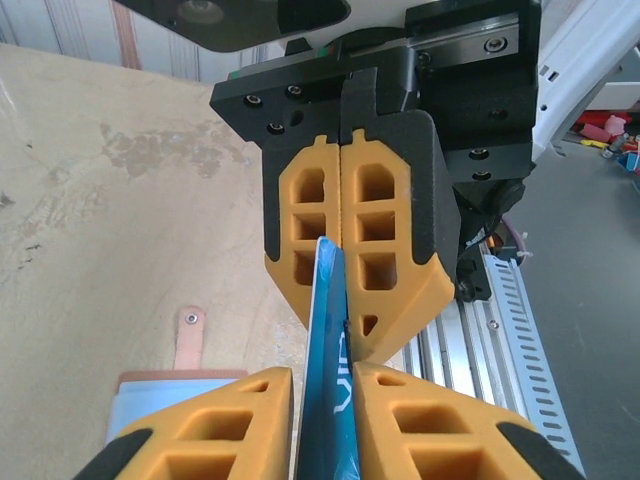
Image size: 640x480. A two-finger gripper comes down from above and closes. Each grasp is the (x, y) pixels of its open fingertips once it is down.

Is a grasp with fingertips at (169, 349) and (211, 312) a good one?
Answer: No

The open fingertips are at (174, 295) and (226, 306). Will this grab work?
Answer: No

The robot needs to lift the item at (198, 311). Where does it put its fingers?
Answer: [[167, 326], [216, 329]]

